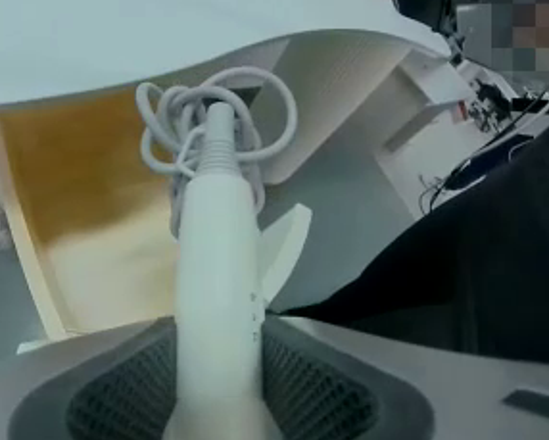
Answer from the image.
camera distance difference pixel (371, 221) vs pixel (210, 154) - 1.430 meters.
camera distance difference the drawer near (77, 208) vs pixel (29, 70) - 0.196 meters.
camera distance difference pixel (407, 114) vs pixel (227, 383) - 1.442 meters.
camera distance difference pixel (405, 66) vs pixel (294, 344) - 1.290 meters.
